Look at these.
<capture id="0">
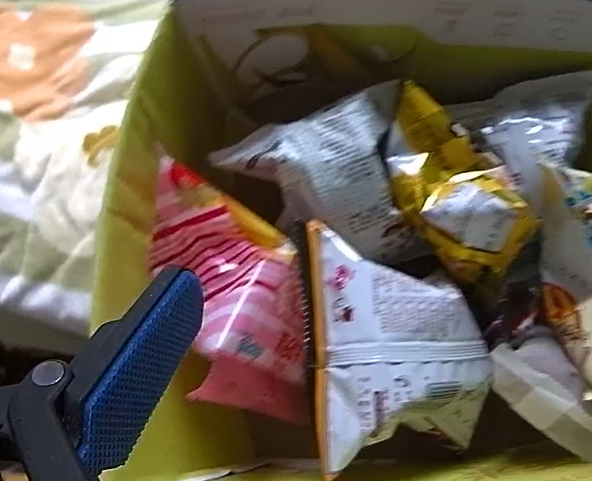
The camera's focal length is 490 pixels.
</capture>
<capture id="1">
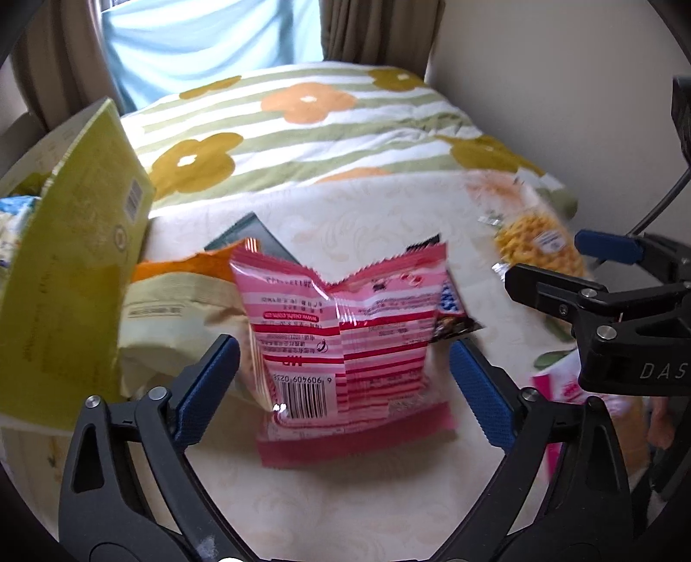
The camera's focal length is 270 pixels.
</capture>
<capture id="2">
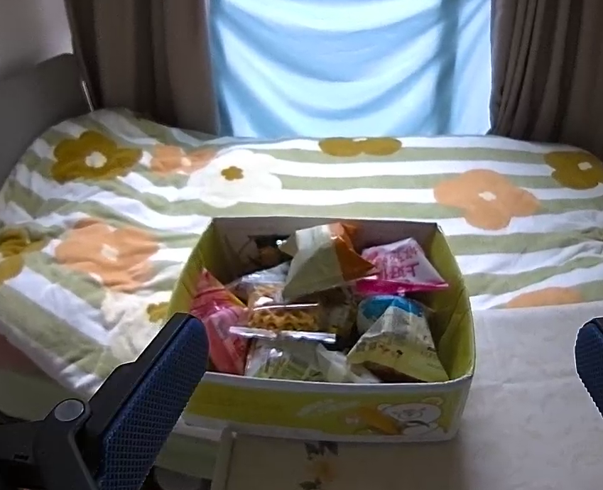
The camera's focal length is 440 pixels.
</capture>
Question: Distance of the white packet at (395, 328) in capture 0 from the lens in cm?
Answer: about 21.9 centimetres

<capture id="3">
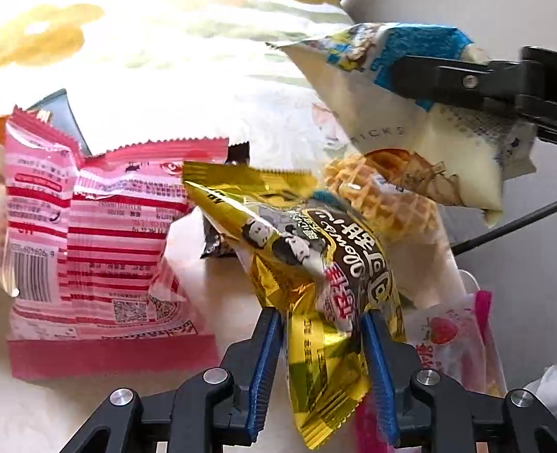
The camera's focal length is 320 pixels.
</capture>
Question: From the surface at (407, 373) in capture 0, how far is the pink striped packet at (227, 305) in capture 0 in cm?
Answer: about 8.5 centimetres

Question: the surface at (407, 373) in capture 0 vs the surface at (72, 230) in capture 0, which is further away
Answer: the surface at (72, 230) in capture 0

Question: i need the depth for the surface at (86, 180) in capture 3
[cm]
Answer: about 12.6 centimetres

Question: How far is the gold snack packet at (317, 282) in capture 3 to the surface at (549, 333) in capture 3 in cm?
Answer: about 80.4 centimetres

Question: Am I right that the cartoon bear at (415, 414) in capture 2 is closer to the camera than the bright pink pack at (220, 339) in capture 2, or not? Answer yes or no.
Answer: yes

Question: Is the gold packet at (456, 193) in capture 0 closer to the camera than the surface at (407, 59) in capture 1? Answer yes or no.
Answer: yes

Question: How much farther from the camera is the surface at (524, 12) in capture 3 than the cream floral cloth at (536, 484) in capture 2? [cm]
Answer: 8.5 centimetres

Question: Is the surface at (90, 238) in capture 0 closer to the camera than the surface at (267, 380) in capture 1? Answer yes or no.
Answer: no

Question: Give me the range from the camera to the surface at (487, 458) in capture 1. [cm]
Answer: about 13.4 centimetres

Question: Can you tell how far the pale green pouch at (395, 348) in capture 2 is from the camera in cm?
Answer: about 44.2 centimetres

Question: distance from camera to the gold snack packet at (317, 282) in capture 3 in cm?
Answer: about 10.8 centimetres

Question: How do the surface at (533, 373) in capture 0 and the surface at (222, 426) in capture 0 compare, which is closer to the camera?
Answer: the surface at (533, 373) in capture 0

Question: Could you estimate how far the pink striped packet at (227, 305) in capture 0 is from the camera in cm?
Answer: about 20.4 centimetres

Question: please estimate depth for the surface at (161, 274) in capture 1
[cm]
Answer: about 13.8 centimetres

